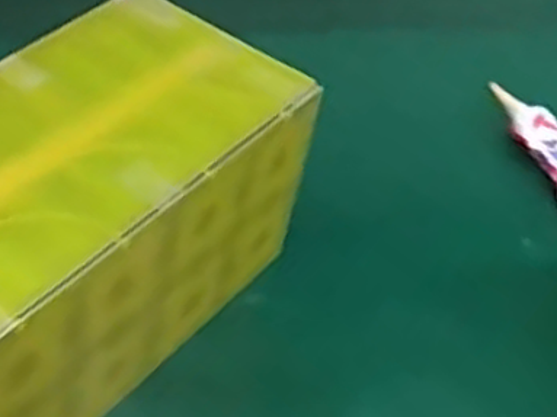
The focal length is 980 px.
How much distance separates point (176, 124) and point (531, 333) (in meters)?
0.291

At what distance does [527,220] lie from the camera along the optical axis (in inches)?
28.92

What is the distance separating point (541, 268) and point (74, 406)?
0.354 m

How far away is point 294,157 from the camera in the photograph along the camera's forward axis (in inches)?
23.11

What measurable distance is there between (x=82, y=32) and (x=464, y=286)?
322 mm

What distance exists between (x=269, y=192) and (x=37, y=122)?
0.153 m

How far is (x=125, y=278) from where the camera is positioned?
1.575ft

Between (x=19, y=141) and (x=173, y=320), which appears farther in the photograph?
(x=173, y=320)

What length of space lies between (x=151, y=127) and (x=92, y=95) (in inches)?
1.46

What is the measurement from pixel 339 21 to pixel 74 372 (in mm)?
484

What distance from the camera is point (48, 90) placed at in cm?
52.0

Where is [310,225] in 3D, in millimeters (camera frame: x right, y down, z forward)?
(22, 12, 726)

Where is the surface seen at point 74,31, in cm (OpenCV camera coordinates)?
(-11.9, -10.4, 56.1)

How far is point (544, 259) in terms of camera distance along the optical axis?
712 mm

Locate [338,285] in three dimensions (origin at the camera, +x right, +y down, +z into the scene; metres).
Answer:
(0.040, 0.054, 0.701)

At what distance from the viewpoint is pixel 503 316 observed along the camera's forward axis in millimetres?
688

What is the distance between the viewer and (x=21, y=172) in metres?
0.474

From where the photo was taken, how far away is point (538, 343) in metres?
0.672

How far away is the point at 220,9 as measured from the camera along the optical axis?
2.628 ft
